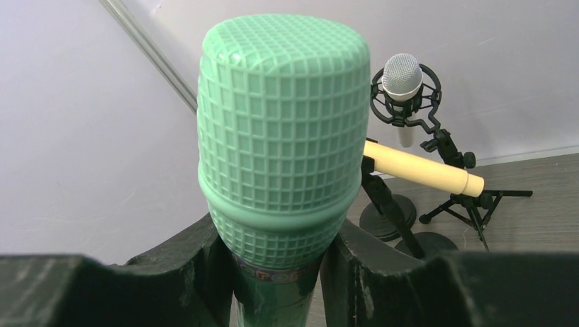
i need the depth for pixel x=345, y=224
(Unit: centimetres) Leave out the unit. 10.7
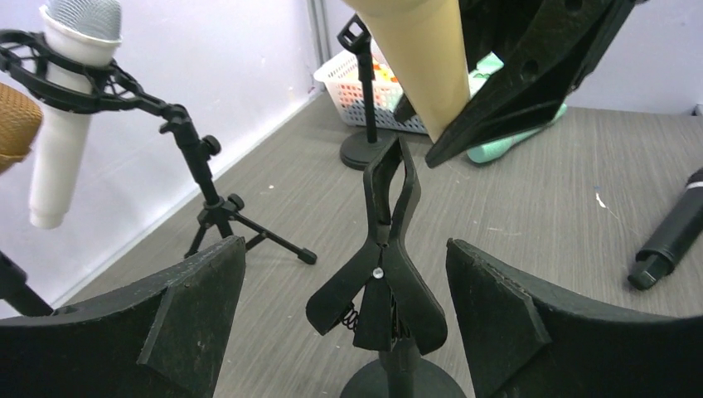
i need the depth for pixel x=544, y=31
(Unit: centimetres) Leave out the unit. 15.0
